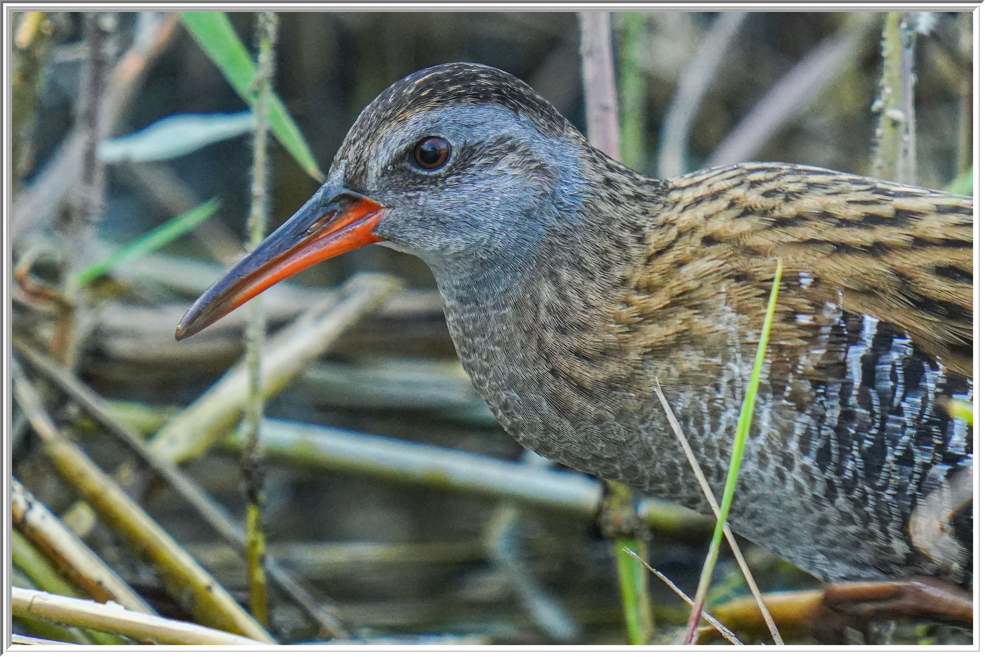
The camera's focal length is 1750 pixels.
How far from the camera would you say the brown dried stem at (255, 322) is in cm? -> 31
